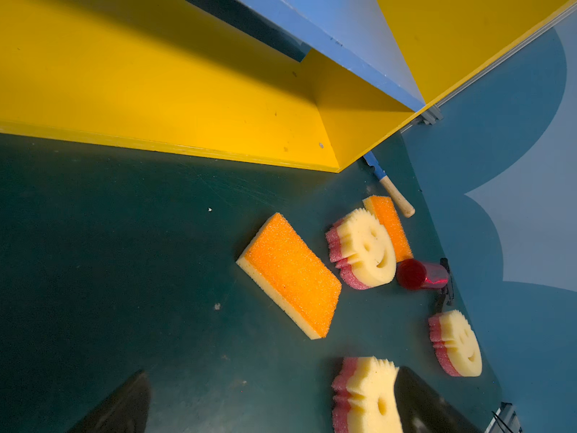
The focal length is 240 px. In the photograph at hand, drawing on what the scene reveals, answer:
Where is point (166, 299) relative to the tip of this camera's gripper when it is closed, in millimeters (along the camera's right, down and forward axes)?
(-86, 0, 87)

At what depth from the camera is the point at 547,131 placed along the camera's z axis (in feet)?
1.892

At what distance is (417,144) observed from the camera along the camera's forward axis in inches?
29.75

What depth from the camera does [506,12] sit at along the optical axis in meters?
0.276

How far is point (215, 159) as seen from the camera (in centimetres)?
26.0

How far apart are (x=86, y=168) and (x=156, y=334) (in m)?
0.127

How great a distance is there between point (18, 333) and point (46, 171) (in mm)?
99

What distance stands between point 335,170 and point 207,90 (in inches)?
8.81

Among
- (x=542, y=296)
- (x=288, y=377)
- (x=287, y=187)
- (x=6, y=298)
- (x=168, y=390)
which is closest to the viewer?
(x=6, y=298)

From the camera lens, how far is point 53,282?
13.7 centimetres

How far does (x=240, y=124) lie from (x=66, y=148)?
0.167 meters

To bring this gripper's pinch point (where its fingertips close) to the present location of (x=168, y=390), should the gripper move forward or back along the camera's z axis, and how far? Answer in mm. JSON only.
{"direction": "forward", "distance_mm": 65}

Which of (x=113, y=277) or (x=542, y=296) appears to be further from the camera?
(x=542, y=296)

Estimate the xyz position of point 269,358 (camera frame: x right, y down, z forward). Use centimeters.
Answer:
(-1.8, 12.2, 21.2)

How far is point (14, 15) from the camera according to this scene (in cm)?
17.6

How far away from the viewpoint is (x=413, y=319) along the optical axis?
1.343 feet

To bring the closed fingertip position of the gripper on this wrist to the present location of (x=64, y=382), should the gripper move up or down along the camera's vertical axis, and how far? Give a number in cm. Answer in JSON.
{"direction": "down", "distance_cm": 2.9}

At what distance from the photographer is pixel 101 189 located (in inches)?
6.95

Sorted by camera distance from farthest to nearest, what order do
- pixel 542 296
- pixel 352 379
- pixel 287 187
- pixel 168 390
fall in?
pixel 542 296 → pixel 287 187 → pixel 352 379 → pixel 168 390

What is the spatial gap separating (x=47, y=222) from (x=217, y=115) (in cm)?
18.0

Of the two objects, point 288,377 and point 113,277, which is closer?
point 113,277

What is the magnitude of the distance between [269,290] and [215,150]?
144 mm

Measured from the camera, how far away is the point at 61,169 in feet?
0.540

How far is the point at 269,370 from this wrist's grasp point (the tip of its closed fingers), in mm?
139

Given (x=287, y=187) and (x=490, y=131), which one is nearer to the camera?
(x=287, y=187)

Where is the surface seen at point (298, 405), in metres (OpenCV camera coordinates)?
(0.009, 0.165, 0.213)

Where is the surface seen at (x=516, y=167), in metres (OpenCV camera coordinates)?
(0.515, -0.101, 0.606)
